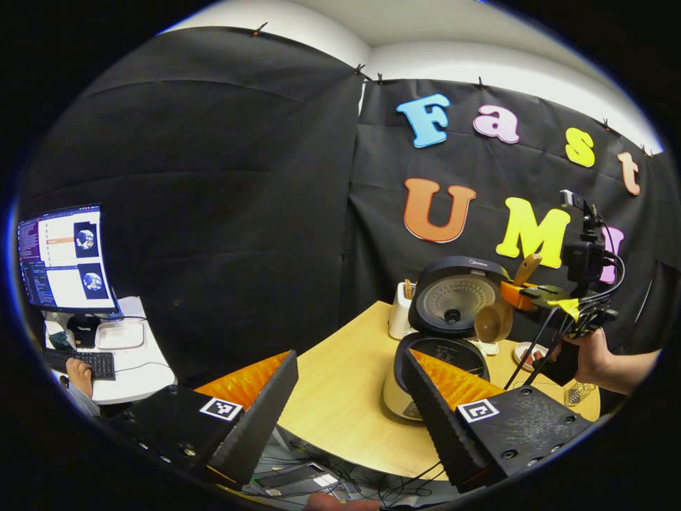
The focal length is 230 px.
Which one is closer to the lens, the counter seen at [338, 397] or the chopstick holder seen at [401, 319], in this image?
counter
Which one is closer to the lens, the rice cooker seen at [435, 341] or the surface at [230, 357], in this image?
rice cooker seen at [435, 341]
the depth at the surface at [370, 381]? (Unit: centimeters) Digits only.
49.1
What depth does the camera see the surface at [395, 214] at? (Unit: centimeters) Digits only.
98.6
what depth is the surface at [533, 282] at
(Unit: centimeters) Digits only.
71.0
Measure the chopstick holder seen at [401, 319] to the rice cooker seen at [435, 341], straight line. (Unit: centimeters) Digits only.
20.5
